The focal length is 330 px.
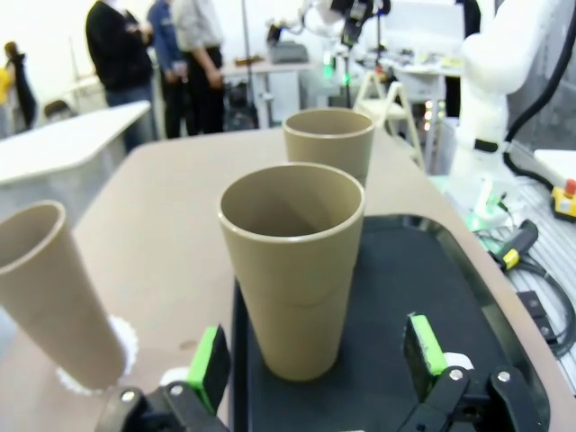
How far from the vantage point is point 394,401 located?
23.0 centimetres

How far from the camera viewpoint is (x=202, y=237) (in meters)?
0.429

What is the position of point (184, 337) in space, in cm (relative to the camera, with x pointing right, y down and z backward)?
(-10.1, 11.3, -29.7)

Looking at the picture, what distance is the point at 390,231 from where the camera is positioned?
16.21 inches

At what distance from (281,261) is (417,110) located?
9.252 feet

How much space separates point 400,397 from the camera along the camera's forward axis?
0.763 ft

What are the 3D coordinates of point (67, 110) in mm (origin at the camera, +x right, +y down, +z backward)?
(-2231, -1125, -2679)

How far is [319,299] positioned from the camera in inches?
7.35

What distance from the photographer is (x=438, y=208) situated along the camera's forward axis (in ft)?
1.478

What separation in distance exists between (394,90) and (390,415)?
58.83 inches

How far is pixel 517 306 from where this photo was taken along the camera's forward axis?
288 mm

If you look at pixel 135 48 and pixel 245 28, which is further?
pixel 135 48

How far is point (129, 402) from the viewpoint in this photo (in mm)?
78

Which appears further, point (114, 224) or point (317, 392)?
point (114, 224)

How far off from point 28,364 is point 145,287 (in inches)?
6.90

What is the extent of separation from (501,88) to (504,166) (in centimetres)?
19.5

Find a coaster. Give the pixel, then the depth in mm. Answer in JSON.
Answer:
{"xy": [129, 340], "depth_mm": 292}
